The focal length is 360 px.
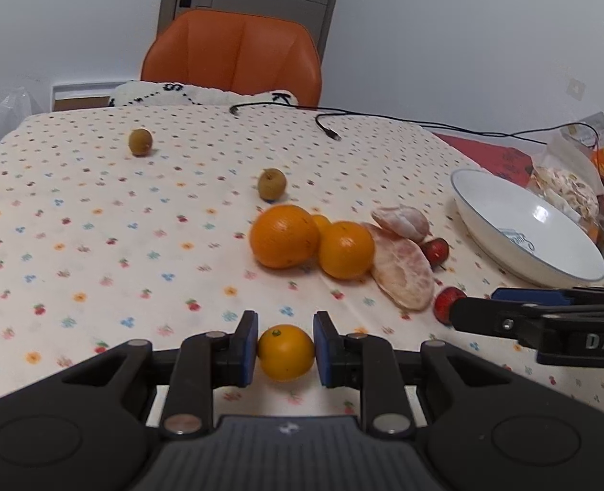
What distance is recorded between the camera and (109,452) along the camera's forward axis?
0.047 meters

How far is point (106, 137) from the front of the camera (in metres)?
0.352

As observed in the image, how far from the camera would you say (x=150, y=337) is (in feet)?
0.546

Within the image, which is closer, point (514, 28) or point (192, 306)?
point (192, 306)

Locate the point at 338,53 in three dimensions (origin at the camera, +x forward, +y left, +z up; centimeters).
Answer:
(165.4, -19.9, 99.5)

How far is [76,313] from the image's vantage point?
163 millimetres

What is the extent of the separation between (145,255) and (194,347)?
0.462 feet

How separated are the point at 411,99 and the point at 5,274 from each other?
142.4 cm

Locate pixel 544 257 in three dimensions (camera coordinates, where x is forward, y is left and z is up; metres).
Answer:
(0.334, -0.274, -0.016)

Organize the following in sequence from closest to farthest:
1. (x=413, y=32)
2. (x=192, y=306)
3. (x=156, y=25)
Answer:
(x=192, y=306) < (x=413, y=32) < (x=156, y=25)

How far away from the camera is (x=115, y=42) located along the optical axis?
127.2 cm

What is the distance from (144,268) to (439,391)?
0.604ft

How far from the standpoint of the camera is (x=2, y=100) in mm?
1115

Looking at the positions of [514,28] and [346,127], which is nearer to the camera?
[346,127]

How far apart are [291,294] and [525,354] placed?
175 millimetres

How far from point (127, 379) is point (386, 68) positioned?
1594mm

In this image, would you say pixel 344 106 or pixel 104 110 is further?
pixel 344 106

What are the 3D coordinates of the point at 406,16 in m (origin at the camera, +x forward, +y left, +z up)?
(1.216, -0.445, 0.945)

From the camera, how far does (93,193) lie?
25.5 centimetres

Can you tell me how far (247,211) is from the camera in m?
0.284

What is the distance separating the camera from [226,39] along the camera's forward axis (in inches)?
33.57

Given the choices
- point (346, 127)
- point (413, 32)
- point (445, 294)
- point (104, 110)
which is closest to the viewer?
point (445, 294)

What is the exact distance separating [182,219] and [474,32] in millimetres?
1228
